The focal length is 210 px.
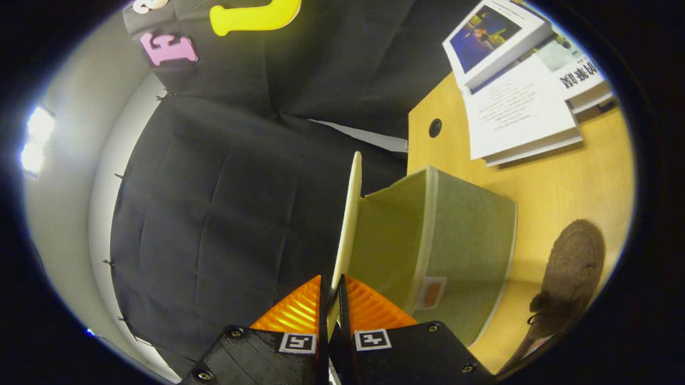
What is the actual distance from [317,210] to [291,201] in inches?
4.61

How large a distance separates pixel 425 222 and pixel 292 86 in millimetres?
761

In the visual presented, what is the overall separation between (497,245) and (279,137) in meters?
0.909

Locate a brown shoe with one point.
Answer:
[567, 274]

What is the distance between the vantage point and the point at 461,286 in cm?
17.0

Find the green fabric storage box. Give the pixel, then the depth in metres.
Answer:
(458, 236), 0.177 metres

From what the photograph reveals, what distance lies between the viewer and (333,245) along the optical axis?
85.2 centimetres

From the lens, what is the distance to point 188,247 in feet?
2.439

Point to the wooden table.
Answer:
[560,185]

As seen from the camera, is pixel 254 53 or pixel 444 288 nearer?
pixel 444 288

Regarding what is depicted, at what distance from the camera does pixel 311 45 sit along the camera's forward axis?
0.465 m

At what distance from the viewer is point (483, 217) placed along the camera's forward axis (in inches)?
7.64

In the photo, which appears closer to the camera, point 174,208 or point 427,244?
point 427,244

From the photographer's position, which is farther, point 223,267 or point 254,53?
point 223,267

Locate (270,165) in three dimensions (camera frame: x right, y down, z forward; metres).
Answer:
(-0.315, -0.137, 0.873)

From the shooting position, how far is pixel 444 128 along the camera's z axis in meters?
0.453

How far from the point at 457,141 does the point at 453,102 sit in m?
0.128

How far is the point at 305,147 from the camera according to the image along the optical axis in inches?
35.06

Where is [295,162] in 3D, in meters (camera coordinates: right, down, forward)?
(-0.203, -0.151, 0.882)

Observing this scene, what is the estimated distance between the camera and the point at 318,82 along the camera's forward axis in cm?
64.2
